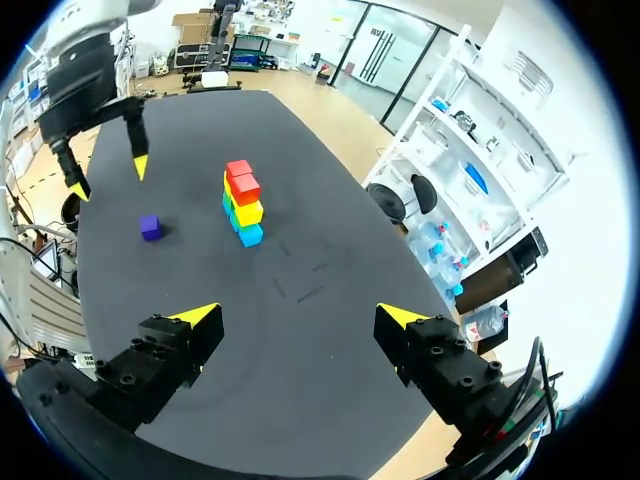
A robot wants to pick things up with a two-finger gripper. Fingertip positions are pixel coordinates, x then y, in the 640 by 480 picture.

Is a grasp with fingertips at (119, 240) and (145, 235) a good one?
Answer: No

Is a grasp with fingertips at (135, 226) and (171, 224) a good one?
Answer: Yes

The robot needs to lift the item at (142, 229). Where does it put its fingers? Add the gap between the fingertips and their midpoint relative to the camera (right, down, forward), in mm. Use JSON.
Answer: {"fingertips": [[138, 234], [166, 228]], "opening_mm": 54, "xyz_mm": [-257, -3, 287]}

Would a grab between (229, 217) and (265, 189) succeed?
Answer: Yes

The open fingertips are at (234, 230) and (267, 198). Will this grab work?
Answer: No

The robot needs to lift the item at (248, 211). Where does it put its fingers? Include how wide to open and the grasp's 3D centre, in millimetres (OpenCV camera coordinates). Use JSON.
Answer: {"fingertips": [[219, 203], [260, 179]], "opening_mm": 81, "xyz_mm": [-94, -62, 293]}

